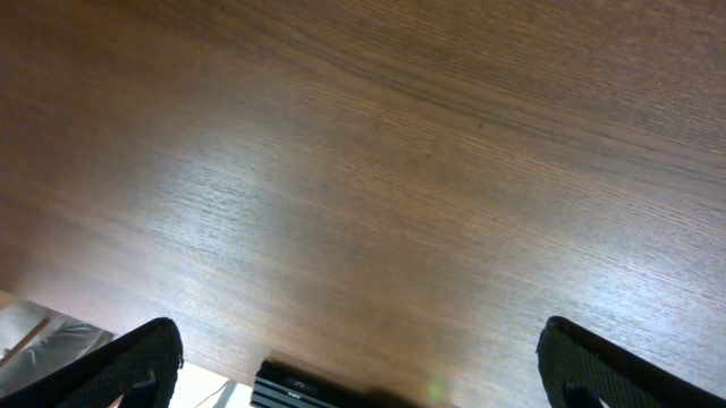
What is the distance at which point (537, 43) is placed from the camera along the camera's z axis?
217mm

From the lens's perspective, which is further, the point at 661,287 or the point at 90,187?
the point at 90,187

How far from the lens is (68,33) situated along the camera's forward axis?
282 mm

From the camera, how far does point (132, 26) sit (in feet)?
0.879

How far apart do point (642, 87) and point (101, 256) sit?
0.497 meters

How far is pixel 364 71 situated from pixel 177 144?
171 millimetres

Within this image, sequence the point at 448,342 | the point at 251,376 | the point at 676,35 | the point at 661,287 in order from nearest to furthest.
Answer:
the point at 676,35 < the point at 661,287 < the point at 448,342 < the point at 251,376

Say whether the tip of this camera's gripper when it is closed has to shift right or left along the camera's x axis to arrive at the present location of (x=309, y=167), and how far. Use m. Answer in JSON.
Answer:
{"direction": "left", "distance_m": 0.042}

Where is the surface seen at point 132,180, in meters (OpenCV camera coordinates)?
(-0.213, -0.022, 0.335)

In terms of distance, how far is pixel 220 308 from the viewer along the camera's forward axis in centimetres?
38.7

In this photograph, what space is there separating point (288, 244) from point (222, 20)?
0.181 meters

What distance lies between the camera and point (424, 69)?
23.7cm

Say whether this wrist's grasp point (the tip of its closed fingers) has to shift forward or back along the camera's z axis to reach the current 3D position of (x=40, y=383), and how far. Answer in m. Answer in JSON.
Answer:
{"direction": "back", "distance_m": 0.034}

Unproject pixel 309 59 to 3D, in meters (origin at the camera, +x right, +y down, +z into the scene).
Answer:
(-0.038, -0.099, 0.250)

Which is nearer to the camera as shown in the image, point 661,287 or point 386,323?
point 661,287

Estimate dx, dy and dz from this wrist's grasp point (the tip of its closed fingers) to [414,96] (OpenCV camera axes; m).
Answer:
(0.034, -0.106, 0.151)

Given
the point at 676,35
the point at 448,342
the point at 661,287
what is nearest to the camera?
the point at 676,35

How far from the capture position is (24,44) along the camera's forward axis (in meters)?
0.295

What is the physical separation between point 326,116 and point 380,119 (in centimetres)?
4.0

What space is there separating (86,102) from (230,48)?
15.0 cm

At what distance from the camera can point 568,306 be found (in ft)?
0.960

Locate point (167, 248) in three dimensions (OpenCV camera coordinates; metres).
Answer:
(-0.196, 0.043, 0.364)

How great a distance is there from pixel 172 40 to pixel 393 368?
1.141 ft

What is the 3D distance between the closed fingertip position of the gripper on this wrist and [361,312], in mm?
258

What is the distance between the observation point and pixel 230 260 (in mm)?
351

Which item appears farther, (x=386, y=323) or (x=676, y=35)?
(x=386, y=323)

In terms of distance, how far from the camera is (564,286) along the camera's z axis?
0.937ft
